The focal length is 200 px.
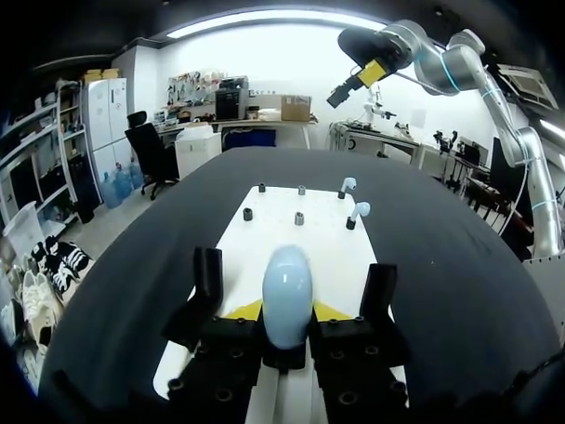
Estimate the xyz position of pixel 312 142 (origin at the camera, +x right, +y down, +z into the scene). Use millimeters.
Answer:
(454, -1071, 2868)

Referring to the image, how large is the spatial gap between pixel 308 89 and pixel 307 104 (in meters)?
0.614

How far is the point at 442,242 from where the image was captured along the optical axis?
209 millimetres

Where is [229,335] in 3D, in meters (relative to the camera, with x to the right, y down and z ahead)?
(-0.023, 0.050, 0.067)

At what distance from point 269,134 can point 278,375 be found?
279.4 centimetres

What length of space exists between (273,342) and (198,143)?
2.193 metres

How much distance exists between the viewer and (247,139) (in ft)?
8.459

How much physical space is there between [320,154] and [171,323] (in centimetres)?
56.9

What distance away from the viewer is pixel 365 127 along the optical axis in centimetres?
202.9

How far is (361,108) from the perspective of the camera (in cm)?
246.6

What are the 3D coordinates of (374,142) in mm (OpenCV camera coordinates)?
(1422, -1117, 2721)

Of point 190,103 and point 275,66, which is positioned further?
point 190,103

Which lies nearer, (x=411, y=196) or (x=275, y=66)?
(x=411, y=196)

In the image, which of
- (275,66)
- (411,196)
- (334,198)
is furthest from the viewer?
(275,66)

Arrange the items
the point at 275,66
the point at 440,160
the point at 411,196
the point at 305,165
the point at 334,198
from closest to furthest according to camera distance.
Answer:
1. the point at 334,198
2. the point at 411,196
3. the point at 305,165
4. the point at 275,66
5. the point at 440,160

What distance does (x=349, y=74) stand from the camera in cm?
226.7

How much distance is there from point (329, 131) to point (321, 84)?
76.4 centimetres

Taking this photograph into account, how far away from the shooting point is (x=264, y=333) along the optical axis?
87 mm

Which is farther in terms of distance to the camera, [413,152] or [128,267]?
[413,152]

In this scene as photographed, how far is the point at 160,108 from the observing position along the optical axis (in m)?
2.763

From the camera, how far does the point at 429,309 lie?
0.123 meters

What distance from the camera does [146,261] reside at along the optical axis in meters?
0.172

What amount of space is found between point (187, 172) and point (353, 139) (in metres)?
2.370
